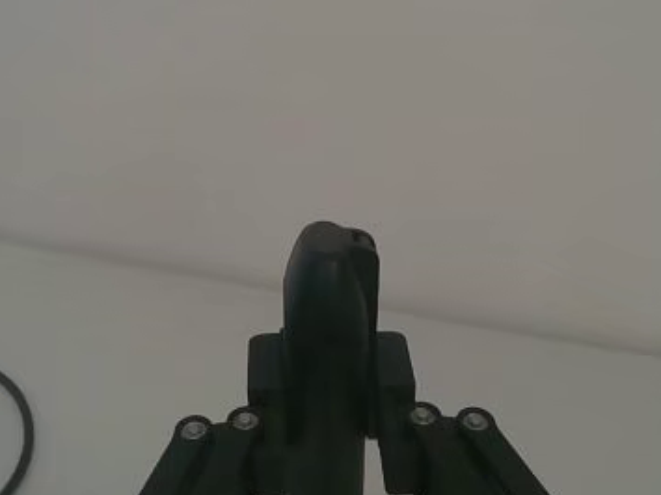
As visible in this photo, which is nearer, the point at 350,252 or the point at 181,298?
the point at 350,252

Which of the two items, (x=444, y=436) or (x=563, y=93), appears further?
(x=563, y=93)

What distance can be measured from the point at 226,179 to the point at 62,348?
0.151 metres

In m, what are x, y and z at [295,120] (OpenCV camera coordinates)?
(-0.023, -0.082, 0.464)

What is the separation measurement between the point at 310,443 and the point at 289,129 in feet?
1.101

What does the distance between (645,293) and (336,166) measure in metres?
0.218

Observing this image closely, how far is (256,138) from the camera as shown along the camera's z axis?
474 mm

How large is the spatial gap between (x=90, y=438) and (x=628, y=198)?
0.344m

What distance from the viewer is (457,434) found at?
0.493 ft

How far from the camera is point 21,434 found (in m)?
0.385

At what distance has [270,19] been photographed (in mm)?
435

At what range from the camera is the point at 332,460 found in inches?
6.05

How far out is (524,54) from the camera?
42.7 centimetres

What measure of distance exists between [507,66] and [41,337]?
329 millimetres

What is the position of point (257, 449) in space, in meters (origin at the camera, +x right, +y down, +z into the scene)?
(-0.015, 0.041, 0.150)

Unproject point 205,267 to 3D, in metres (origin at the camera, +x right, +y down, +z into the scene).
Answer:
(-0.091, 0.014, 0.531)

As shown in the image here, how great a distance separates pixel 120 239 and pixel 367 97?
0.211 metres

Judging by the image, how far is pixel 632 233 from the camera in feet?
1.548

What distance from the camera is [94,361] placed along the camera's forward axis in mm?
436

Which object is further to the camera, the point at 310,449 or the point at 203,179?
the point at 203,179

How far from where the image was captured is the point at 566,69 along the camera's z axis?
42.8 centimetres
